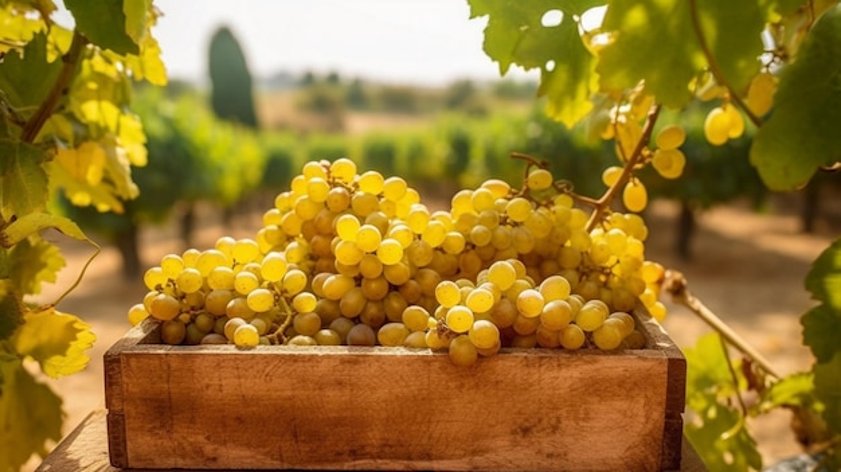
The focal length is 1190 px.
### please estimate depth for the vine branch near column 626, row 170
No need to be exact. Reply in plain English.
Around 86 cm.

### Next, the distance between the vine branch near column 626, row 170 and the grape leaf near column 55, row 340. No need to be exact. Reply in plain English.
Looks like 42 cm.

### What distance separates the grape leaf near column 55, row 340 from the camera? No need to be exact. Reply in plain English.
Close to 80 cm.

